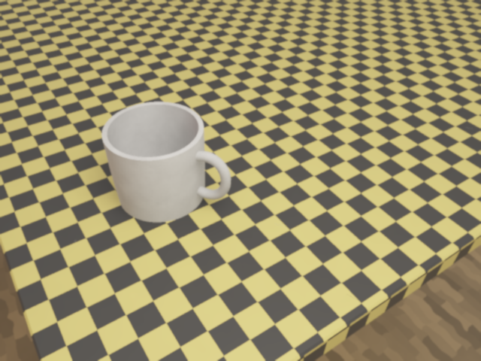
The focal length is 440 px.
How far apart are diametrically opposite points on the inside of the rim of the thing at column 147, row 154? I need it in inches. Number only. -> 3.4
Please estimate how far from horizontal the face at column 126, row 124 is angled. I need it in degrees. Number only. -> 90
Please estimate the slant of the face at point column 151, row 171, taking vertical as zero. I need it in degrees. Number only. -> 0
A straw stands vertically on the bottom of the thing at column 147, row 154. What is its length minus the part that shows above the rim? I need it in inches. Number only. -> 3.1
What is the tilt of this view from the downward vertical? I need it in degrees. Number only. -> 48
